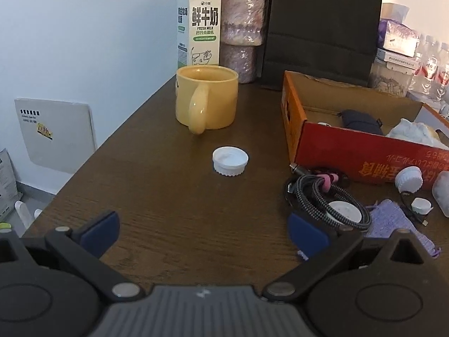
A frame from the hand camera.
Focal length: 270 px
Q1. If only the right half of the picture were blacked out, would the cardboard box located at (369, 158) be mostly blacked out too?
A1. yes

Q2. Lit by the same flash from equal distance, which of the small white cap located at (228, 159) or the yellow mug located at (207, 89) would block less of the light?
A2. the small white cap

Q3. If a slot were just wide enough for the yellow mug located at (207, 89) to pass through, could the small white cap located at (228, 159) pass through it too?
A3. yes

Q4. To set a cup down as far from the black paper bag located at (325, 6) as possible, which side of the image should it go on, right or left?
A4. left

